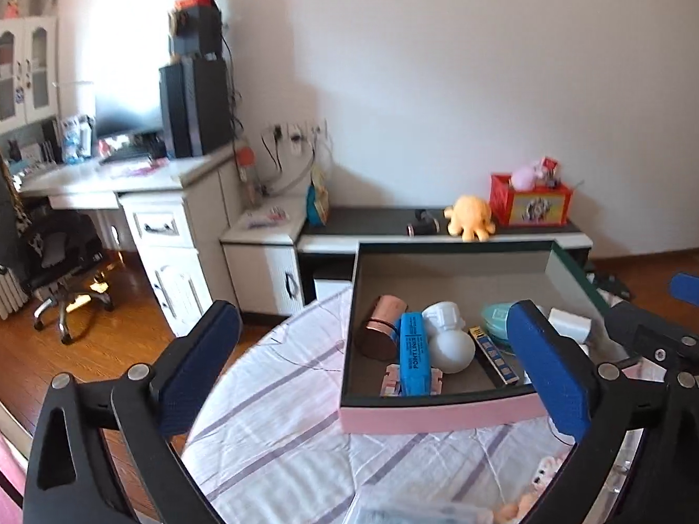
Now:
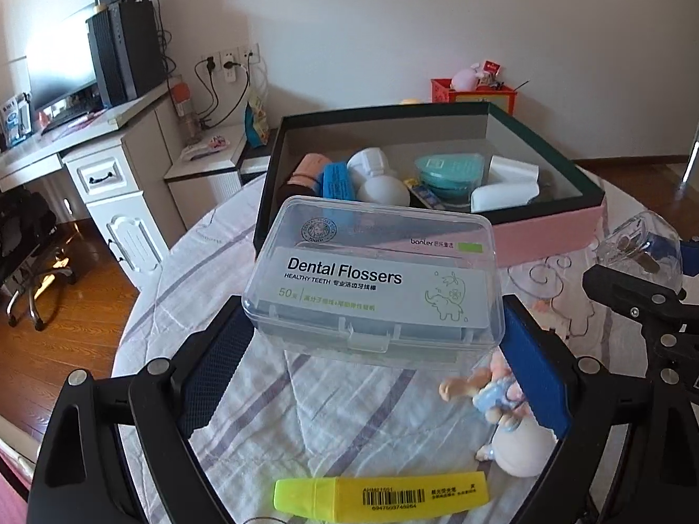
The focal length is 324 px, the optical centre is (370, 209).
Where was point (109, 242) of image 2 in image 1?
[155, 286]
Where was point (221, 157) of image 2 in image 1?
[280, 231]
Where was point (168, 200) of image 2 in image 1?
[221, 261]
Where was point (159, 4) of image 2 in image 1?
[231, 63]
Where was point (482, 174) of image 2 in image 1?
hidden
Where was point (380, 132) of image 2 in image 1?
[449, 265]
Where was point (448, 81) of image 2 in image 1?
[507, 177]
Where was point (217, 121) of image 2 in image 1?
[278, 191]
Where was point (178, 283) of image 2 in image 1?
[254, 399]
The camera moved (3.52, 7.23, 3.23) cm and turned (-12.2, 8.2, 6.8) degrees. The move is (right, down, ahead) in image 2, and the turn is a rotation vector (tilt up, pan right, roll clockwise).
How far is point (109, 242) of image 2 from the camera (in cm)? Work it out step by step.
Match in image 1: (155, 286)
Lens distortion: too large to triangulate
Estimated depth ≈ 92.6 cm
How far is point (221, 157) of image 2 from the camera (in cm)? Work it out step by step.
Match in image 1: (280, 231)
Lens distortion: too large to triangulate
Estimated depth ≈ 104.8 cm
